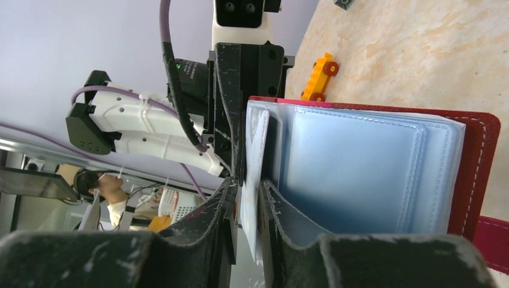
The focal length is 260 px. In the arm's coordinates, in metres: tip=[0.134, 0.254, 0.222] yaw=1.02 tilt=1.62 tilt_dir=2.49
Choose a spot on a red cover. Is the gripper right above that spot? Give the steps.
Red cover: pixel (483, 123)
Spot straight below the gripper: (251, 182)
Gap right in the image ≈ 0.091 m
Gap up in the image ≈ -0.020 m (measured parallel to the ground, though from here the point appears above the landing spot)
Image right, in the arm's axes = (cos(yaw), sin(yaw)) = (cos(1.02), sin(1.02)) = (0.523, 0.852)
Image up, in the arm's axes = (-sin(yaw), cos(yaw)) = (-0.852, 0.523)
Move = gap right × image right + gap up × image up = 0.091 × (0.523, 0.852) + (-0.020) × (-0.852, 0.523) = (0.065, 0.067) m
Target = tip + move = (0.134, 0.254) + (0.065, 0.067) = (0.199, 0.321) m
Length of the move = √(0.065² + 0.067²) = 0.093 m
Lined up (within 0.02 m)? 0.093 ≥ 0.02, so no
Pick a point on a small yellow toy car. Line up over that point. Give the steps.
Small yellow toy car: pixel (326, 67)
Spot straight below the gripper: (251, 182)
Gap right in the image ≈ -0.043 m (measured parallel to the ground, though from here the point appears right of the landing spot)
Gap up in the image ≈ 0.372 m
Image right, in the arm's axes = (cos(yaw), sin(yaw)) = (cos(1.02), sin(1.02)) = (0.523, 0.852)
Image up, in the arm's axes = (-sin(yaw), cos(yaw)) = (-0.852, 0.523)
Move = gap right × image right + gap up × image up = -0.043 × (0.523, 0.852) + 0.372 × (-0.852, 0.523) = (-0.339, 0.158) m
Target = tip + move = (0.134, 0.254) + (-0.339, 0.158) = (-0.205, 0.412) m
Length of the move = √((-0.339)² + 0.158²) = 0.374 m
Lined up before moving (within 0.02 m)? 0.374 ≥ 0.02, so no
